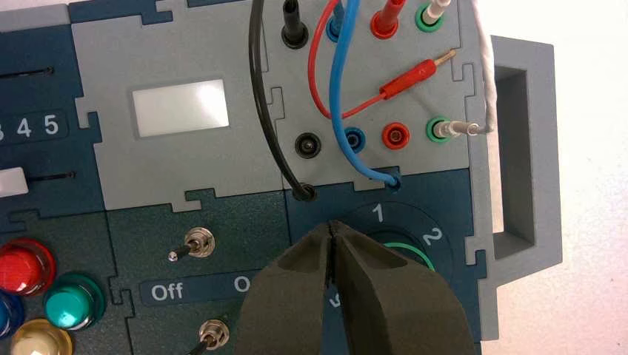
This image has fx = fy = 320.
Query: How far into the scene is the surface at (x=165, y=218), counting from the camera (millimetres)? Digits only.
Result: 172
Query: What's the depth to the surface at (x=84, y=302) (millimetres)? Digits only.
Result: 170
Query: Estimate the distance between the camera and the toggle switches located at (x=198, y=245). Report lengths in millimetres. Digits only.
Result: 170
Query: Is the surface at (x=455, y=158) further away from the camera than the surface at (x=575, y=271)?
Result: Nope
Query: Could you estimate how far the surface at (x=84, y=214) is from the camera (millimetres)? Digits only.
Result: 173
